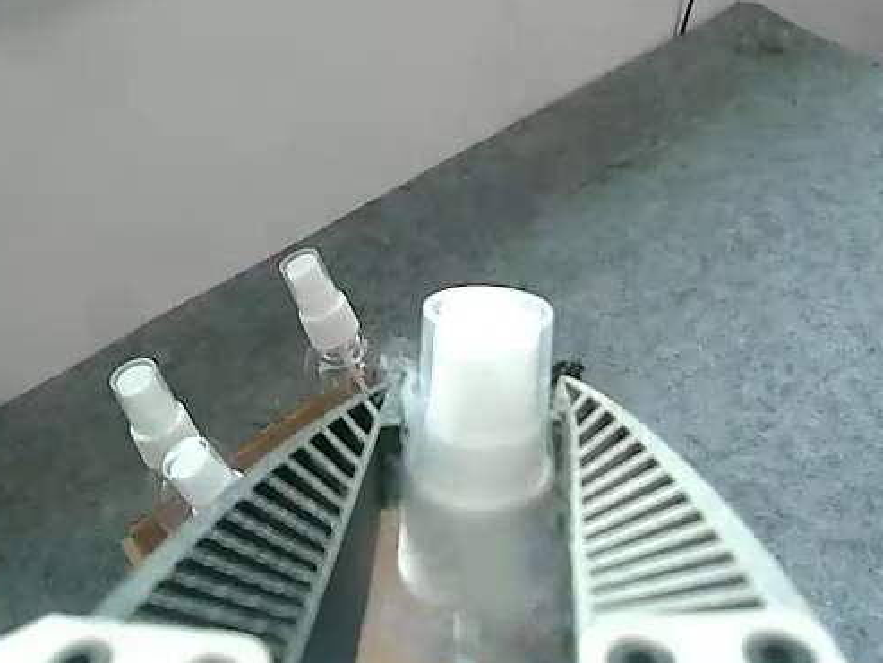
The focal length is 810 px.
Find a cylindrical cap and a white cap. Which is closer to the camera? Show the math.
Cylindrical cap: pixel (194, 468), depth ≈ 27.3 cm
White cap: pixel (328, 319), depth ≈ 34.5 cm
Compare the depths: 27.3 < 34.5
Closer to the camera: cylindrical cap
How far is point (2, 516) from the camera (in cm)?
43.6
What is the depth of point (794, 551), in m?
0.38
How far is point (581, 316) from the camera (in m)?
0.49
